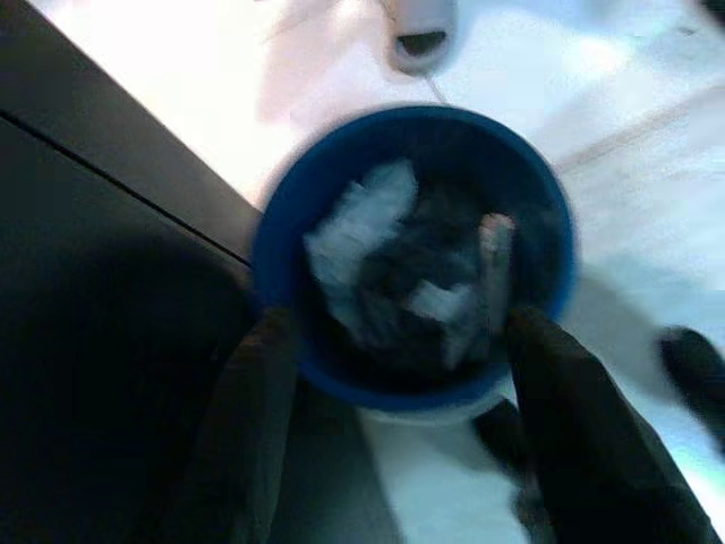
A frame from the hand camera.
The surface at (674, 258) lies at roughly sixty-two centimetres from the camera.
The surface at (646, 129) appears at a camera distance of sixty-seven centimetres.
Of the surface at (265, 121) and the surface at (352, 183), the one farther from the camera is the surface at (265, 121).
The surface at (383, 183) lies at roughly fifty-four centimetres from the camera.
The z-distance from the camera to the surface at (373, 172) is fifty-four centimetres.
The depth of the surface at (227, 266) is forty-nine centimetres.
